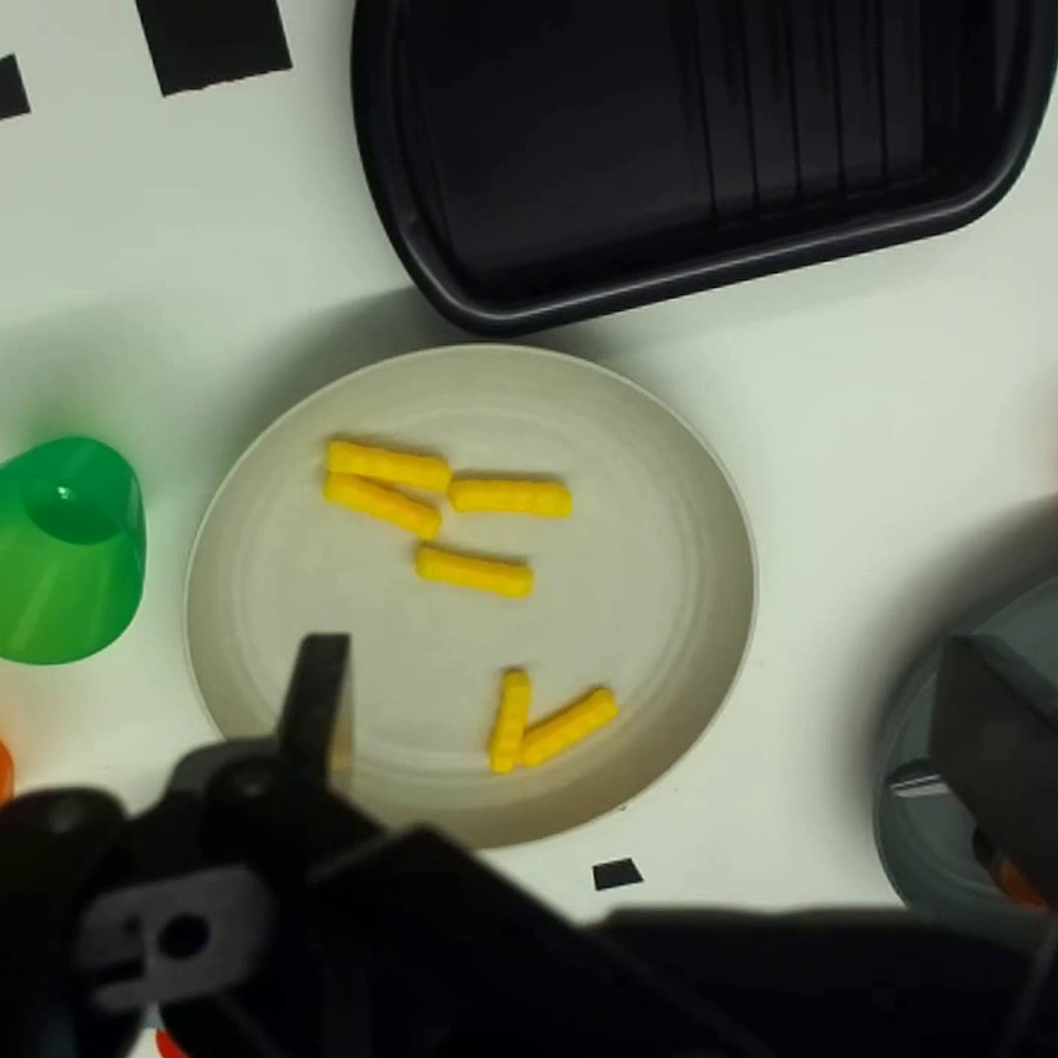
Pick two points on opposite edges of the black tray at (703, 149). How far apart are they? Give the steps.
Physical size ≈ 24.7 cm
Edge pixels: (365, 168), (1023, 168)
Apparent size = 1023 − 365 = 658 px
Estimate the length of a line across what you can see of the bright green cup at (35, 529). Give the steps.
Physical size ≈ 8.5 cm
Edge pixels: (35, 447), (35, 664)
Apparent size = 664 − 447 = 217 px
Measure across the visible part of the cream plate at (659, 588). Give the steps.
Physical size ≈ 24.5 cm
Edge pixels: (239, 457), (718, 712)
Apparent size = √((718 − 239)² + (712 − 457)²) = 543 px
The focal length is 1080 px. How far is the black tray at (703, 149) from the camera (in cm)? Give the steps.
Depth = focal length × physical size ÷ apparent size = 1080 × 24.7 ÷ 658 = 40.5 cm
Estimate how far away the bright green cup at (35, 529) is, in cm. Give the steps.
Depth = focal length × physical size ÷ apparent size = 1080 × 8.5 ÷ 217 = 42.3 cm
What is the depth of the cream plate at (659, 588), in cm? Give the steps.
Depth = focal length × physical size ÷ apparent size = 1080 × 24.5 ÷ 543 = 48.7 cm
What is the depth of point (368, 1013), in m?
0.099
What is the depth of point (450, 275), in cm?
40.5
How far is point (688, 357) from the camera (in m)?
0.452
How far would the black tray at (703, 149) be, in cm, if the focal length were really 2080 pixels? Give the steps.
Depth = focal length × physical size ÷ apparent size = 2080 × 24.7 ÷ 658 = 78.1 cm
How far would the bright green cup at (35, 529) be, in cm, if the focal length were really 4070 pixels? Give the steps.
Depth = focal length × physical size ÷ apparent size = 4070 × 8.5 ÷ 217 = 159.4 cm
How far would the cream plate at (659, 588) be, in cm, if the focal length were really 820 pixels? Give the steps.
Depth = focal length × physical size ÷ apparent size = 820 × 24.5 ÷ 543 = 37.0 cm
